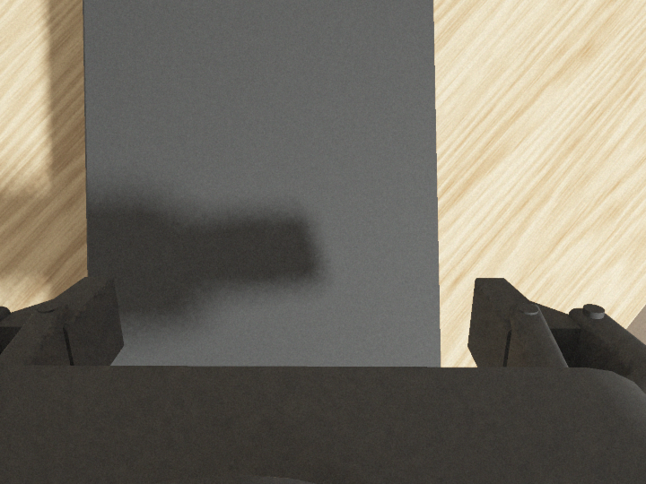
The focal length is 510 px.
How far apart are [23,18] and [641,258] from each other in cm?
31.6

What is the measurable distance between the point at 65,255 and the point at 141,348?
0.066 m

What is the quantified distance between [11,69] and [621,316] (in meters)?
0.312

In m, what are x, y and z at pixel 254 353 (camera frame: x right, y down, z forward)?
(-0.026, 0.043, 0.198)

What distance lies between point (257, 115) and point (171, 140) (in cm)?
3.4

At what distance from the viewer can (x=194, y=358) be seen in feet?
0.639

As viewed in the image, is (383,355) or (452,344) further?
(452,344)

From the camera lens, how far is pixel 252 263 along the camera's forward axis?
0.650ft

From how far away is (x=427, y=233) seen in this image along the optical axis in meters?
0.208

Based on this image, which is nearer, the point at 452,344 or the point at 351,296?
the point at 351,296

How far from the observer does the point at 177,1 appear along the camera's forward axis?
19.5cm

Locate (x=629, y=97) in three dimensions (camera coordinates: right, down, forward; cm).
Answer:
(15.7, -7.4, 26.3)

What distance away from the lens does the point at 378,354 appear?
0.205 meters

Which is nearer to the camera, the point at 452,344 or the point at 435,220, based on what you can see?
the point at 435,220

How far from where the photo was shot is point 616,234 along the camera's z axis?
0.262m

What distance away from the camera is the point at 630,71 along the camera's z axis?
26.4 cm

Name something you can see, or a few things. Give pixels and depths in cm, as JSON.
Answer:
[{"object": "box", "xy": [265, 180], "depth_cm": 19.9}]

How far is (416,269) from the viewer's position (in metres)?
0.207
